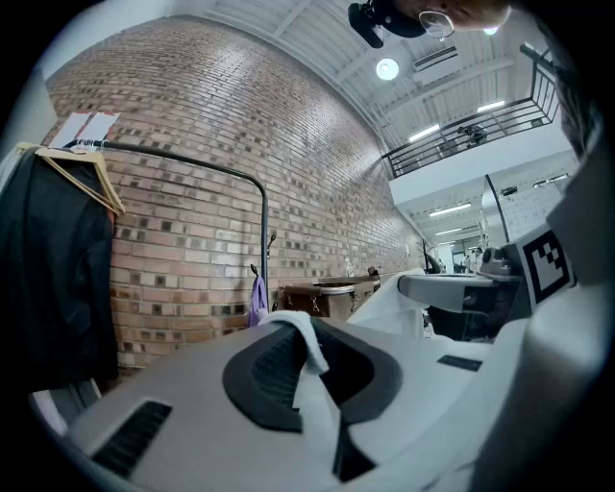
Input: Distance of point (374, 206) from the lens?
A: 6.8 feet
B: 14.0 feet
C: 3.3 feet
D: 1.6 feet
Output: A
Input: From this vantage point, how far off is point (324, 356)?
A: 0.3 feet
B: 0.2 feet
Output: A
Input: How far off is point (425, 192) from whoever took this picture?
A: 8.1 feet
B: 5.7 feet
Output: A
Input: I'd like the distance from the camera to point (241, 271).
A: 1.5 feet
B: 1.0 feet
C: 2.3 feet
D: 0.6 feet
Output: C
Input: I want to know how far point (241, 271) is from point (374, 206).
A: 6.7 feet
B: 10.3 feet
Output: A
